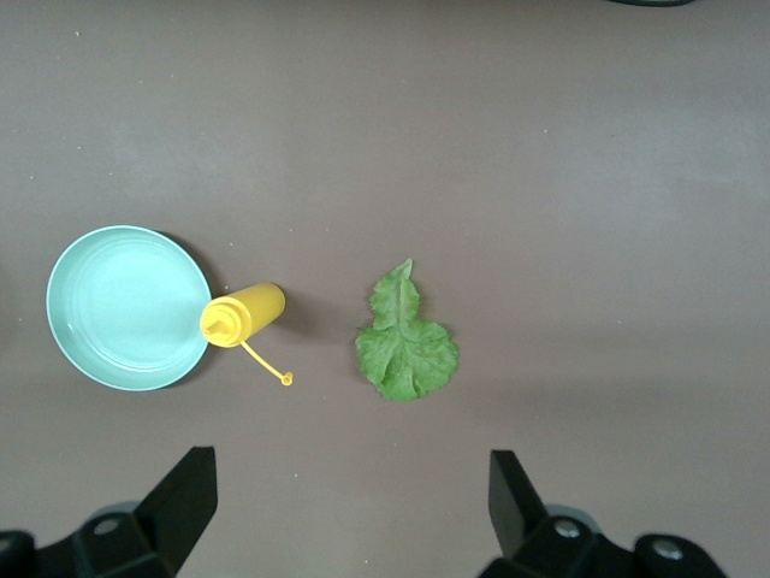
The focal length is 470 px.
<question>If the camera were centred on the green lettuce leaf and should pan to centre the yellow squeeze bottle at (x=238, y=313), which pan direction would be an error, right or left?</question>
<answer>right</answer>
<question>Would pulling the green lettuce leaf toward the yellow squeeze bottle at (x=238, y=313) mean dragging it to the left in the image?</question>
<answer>yes</answer>
